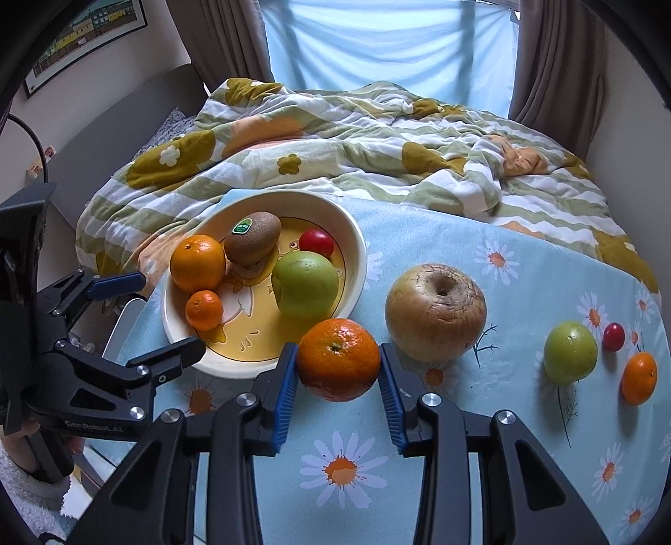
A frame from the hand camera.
Input: How much distance lies between the wrinkled apple at pixel (x=436, y=312) and the dimpled tangerine at pixel (x=339, y=359), point to point? Reply in plain English.
Output: The distance separating the wrinkled apple at pixel (x=436, y=312) and the dimpled tangerine at pixel (x=339, y=359) is roughly 73 mm.
Input: Depth check: is the dimpled tangerine at pixel (x=339, y=359) in front of the wrinkled apple at pixel (x=436, y=312) from the camera's point of view? Write 1 for yes and 0 for no.
Output: 1
Input: How distant is the surface at (x=210, y=401) from the surface at (x=486, y=387)? Reply in plain English.
Output: Between the surface at (x=486, y=387) and the surface at (x=210, y=401), the distance is 232 mm.
Input: Distance between the surface at (x=235, y=406) and the surface at (x=315, y=96) please
Reply in plain English.
Output: In the real scene, the surface at (x=235, y=406) and the surface at (x=315, y=96) are separated by 951 mm, point to point.
